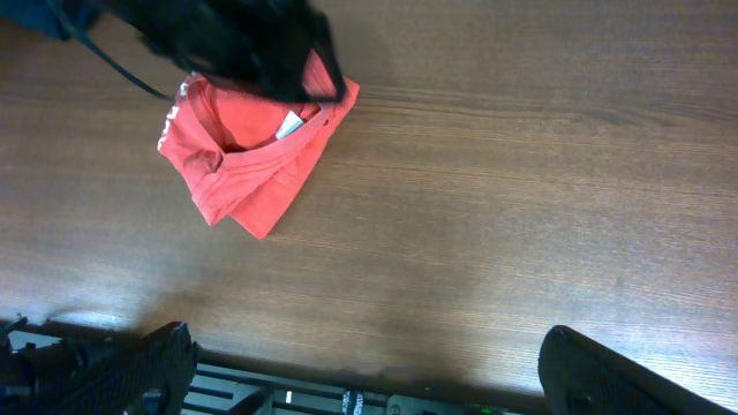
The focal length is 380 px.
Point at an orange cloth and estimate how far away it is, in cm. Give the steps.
Position in the image: (245, 168)
Edges: (179, 88), (310, 171)
Apparent span = √((310 − 179)² + (171 − 88)²) = 155 px
Actual span ≈ 18.3 cm
Depth = focal length × actual span / apparent span = 380 × 18.3 / 155 = 44.9 cm
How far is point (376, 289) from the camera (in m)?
0.436
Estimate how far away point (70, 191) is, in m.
0.527
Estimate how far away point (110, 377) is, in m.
0.066
